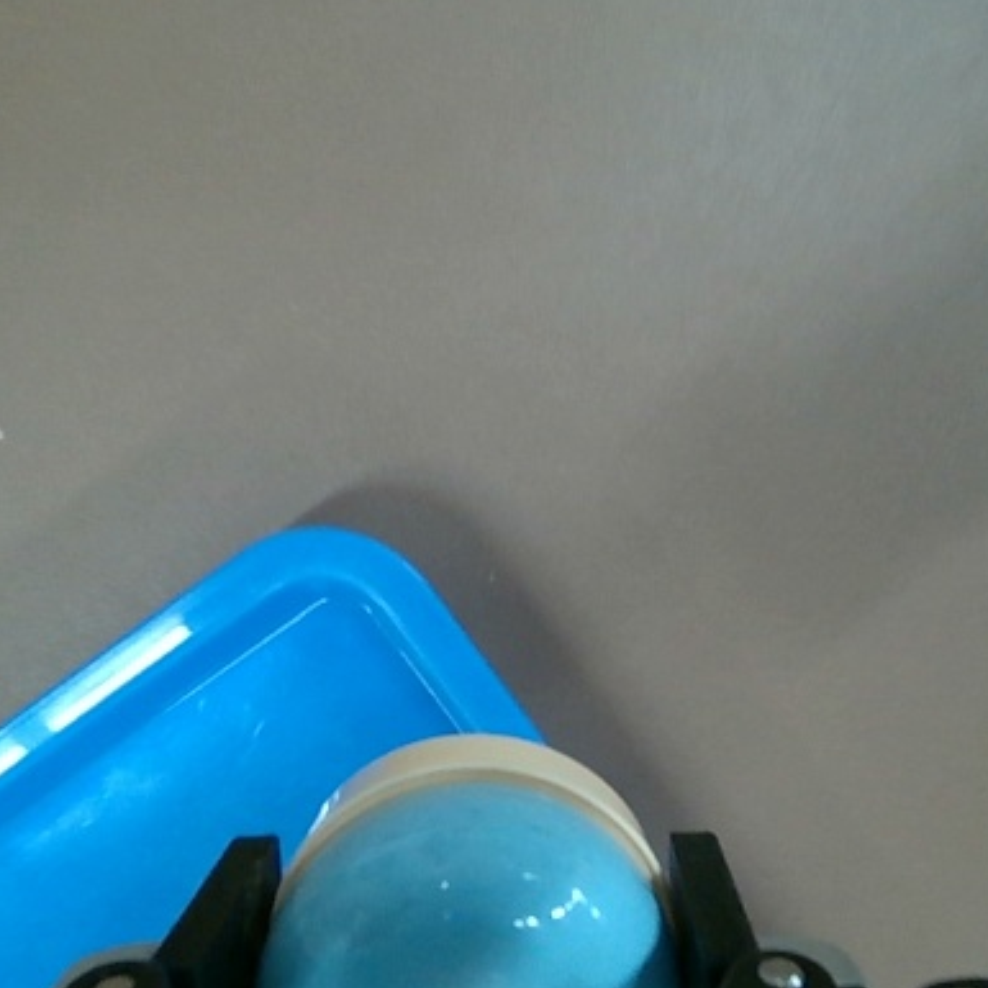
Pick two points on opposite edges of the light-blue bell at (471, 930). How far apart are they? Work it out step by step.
Physical size ≈ 5.3 cm
Opposite edges: (273, 930), (671, 930)
Size in pixels = 671 - 273 = 398 px
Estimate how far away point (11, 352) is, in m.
0.293
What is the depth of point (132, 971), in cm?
11.4
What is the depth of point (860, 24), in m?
0.279
